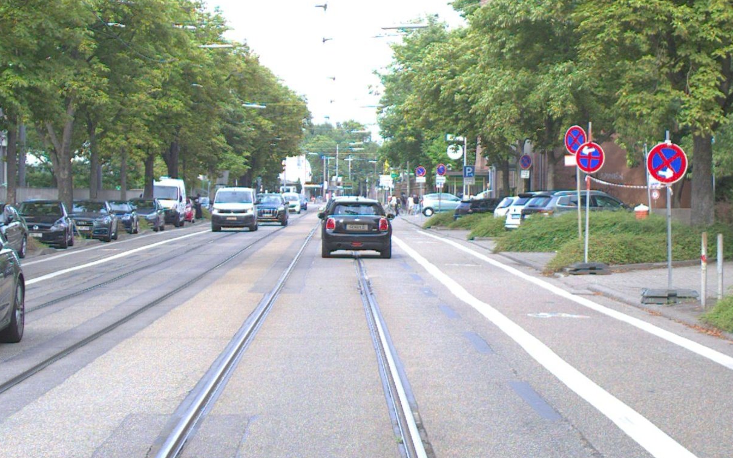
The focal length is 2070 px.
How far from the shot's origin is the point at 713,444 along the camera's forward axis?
511 inches

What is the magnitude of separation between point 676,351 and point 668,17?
69.5ft

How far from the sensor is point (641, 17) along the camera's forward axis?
41.6 m

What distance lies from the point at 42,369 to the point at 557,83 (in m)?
52.9

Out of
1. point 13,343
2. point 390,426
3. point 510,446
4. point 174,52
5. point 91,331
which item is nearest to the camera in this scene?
point 510,446

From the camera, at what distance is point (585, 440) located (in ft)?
42.7

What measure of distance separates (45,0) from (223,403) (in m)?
33.3

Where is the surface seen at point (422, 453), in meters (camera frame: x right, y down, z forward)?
(0.33, 1.32, 12.26)

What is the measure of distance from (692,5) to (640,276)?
5.96 metres

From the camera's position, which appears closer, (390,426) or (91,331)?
(390,426)

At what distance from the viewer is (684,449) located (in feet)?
41.8

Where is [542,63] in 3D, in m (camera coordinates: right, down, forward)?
(6.20, -5.79, 73.25)

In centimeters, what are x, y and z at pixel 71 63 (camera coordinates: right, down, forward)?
(-813, -452, 5706)

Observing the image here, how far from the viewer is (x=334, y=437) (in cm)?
1302

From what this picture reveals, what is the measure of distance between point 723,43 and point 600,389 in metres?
26.7

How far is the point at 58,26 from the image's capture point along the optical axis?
48119 millimetres

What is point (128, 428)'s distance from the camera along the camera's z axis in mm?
13344

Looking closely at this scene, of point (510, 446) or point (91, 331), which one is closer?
point (510, 446)

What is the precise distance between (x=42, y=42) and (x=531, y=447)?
37722 mm

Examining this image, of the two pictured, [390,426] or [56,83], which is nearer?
[390,426]

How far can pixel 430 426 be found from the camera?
13.9m

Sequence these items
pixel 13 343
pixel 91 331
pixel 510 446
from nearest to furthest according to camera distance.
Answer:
pixel 510 446
pixel 13 343
pixel 91 331

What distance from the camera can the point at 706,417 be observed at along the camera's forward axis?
48.2 feet
